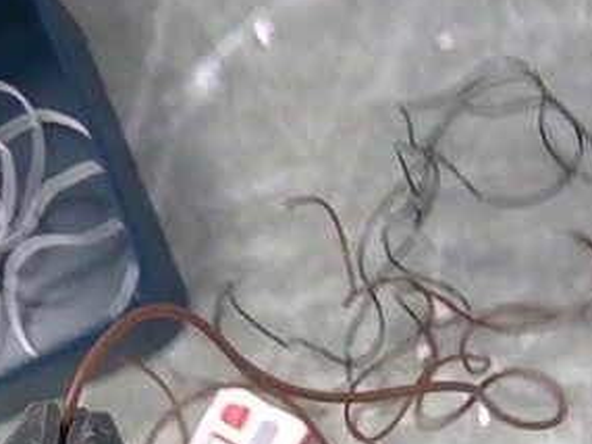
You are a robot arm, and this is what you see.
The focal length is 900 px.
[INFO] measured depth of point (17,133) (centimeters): 41.6
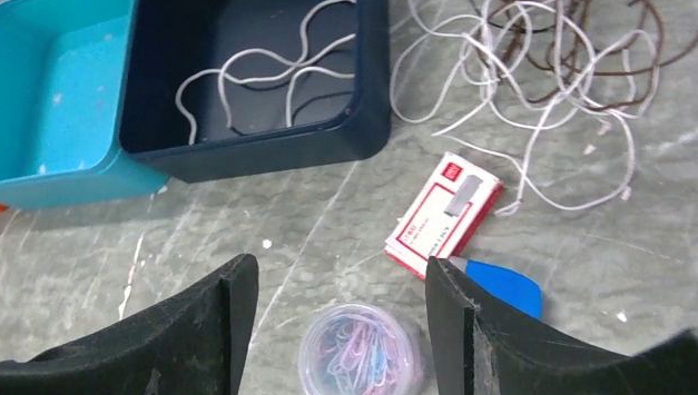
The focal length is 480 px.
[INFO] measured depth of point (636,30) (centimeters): 28.3
